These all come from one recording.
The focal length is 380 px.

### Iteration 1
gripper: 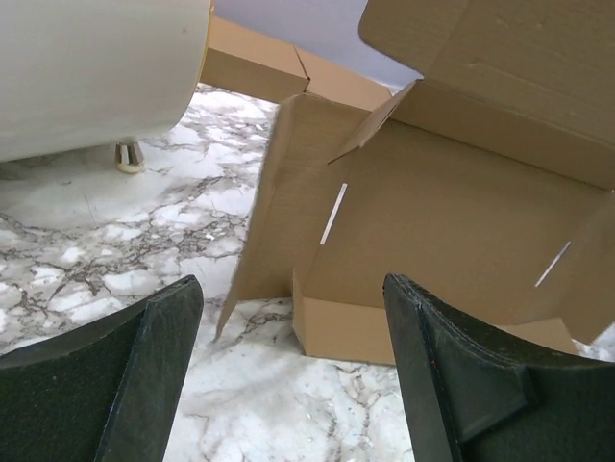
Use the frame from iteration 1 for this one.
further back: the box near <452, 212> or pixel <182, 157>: pixel <182, 157>

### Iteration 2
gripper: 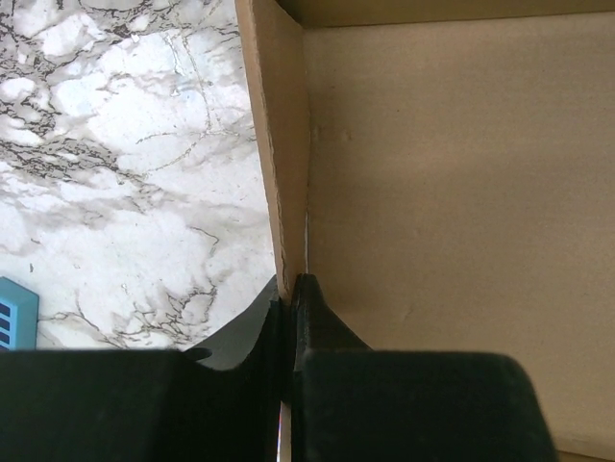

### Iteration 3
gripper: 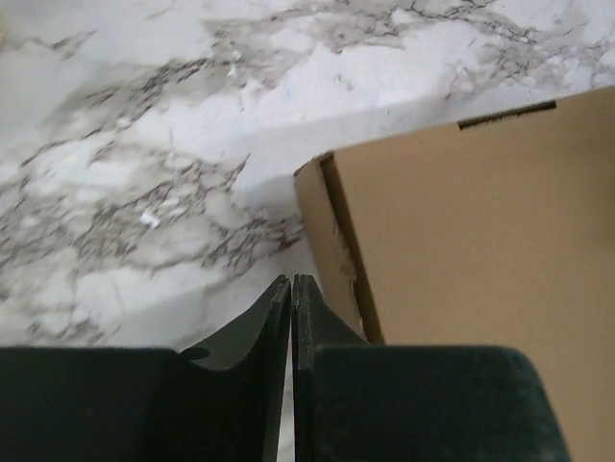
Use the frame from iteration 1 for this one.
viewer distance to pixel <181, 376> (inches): 4.9
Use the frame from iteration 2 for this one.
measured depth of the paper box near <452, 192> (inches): 5.7
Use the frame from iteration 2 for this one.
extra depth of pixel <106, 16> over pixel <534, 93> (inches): 1.2
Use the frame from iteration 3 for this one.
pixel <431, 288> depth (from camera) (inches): 6.4
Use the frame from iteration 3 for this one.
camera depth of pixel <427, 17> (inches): 9.2
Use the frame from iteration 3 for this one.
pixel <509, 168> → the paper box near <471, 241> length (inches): 1.6
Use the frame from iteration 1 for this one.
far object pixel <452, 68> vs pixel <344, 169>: pixel <344, 169>
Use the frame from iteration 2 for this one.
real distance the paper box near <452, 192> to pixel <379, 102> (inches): 1.8
